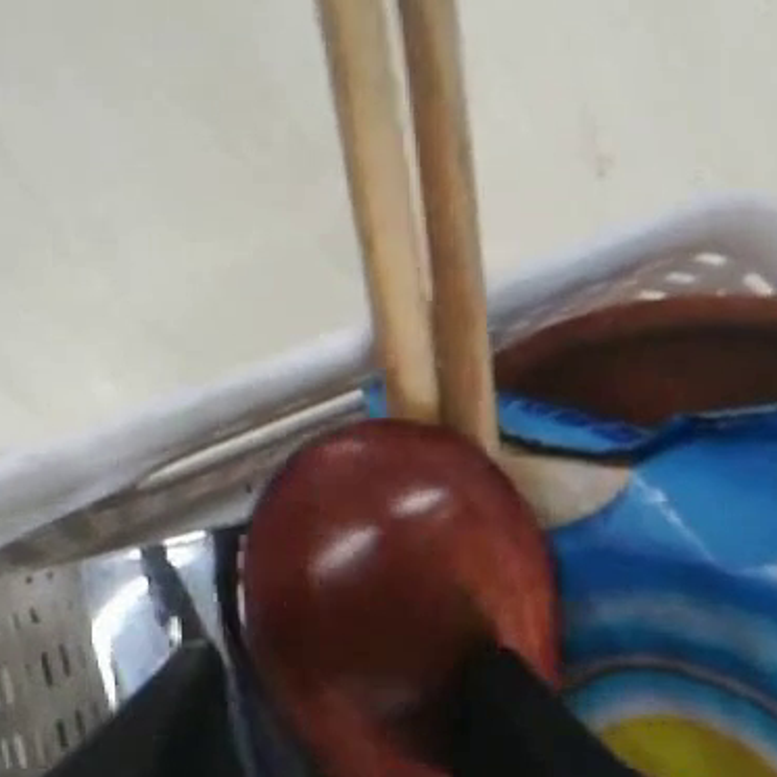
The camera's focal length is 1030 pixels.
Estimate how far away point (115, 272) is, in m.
0.211
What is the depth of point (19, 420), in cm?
20.3
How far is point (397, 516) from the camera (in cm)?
11.7
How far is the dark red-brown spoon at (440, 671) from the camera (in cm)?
12.5
